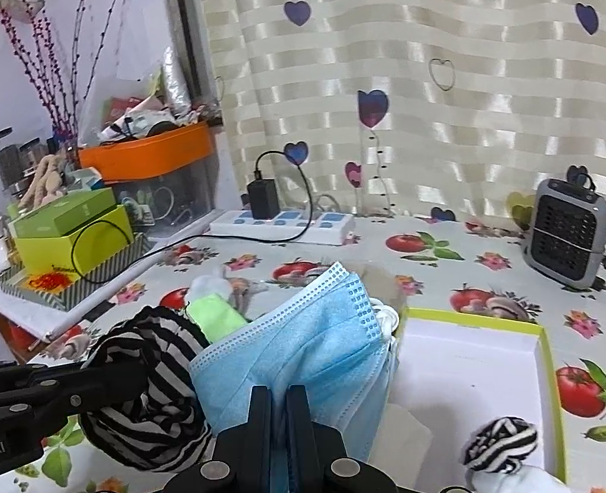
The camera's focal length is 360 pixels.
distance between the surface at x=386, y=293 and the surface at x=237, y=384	239 mm.
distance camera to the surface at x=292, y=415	97 mm.
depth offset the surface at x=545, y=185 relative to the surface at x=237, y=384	283 mm.
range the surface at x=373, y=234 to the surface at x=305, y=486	555 mm.
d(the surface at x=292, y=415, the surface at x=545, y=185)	481 mm.
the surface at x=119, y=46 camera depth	754 mm.
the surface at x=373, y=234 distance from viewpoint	605 mm.
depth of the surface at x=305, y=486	67 mm.
